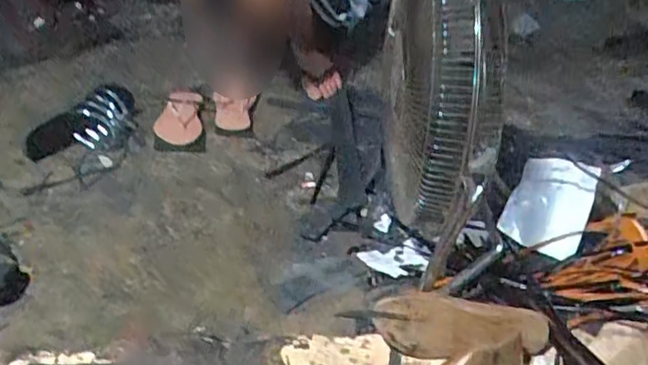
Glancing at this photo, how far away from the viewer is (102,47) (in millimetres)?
1703

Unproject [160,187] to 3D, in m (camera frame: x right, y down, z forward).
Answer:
(-0.286, 0.009, 1.037)

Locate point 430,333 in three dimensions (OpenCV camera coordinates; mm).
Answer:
(131, 186, 730)

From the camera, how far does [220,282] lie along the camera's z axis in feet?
2.75

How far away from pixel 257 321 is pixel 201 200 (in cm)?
30.1

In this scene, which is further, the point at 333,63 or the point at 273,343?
the point at 333,63

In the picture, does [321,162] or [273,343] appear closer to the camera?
[273,343]

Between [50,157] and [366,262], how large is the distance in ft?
2.08

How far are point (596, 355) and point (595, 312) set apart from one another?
7.6 centimetres

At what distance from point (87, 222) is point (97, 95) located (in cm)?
33.9

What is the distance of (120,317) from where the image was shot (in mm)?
760

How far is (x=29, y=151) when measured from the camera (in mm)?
1110

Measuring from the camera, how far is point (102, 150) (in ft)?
3.70

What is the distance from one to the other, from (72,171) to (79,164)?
3.0 centimetres

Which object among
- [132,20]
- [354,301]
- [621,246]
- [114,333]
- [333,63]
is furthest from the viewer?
[132,20]

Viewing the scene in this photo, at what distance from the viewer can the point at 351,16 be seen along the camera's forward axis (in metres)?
1.56

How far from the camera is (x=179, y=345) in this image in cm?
72.1

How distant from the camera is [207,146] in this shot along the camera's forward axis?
1.21 meters

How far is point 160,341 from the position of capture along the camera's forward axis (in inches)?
28.41

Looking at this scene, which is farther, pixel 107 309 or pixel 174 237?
pixel 174 237

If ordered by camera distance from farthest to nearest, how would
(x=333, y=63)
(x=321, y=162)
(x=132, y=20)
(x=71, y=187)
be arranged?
(x=132, y=20) → (x=333, y=63) → (x=321, y=162) → (x=71, y=187)

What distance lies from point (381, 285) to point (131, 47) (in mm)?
1225

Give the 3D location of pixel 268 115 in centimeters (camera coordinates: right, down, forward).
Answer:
(-12.4, -15.0, 132.9)
